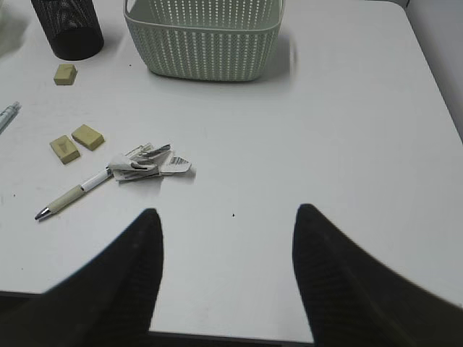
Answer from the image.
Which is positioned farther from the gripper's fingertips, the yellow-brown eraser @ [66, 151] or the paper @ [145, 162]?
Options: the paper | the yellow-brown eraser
the yellow-brown eraser

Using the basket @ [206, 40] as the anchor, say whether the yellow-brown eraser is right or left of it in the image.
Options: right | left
left

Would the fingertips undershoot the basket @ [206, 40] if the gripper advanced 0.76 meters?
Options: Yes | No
No

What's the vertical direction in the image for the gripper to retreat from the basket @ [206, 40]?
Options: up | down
down

